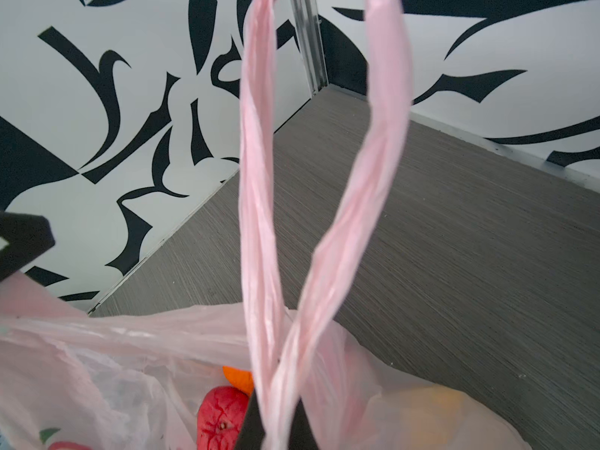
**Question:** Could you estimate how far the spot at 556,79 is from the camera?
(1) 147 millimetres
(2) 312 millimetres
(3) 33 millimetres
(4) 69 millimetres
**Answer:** 2

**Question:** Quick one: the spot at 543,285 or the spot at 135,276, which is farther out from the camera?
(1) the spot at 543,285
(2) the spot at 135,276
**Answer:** 2

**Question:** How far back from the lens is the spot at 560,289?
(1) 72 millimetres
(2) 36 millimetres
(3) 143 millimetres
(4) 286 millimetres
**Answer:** 4

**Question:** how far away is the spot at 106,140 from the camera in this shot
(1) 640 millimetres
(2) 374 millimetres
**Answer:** 2

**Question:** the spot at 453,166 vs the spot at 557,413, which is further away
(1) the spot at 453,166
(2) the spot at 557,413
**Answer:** 1

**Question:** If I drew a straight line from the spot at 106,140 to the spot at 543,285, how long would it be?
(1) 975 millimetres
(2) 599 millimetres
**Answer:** 2

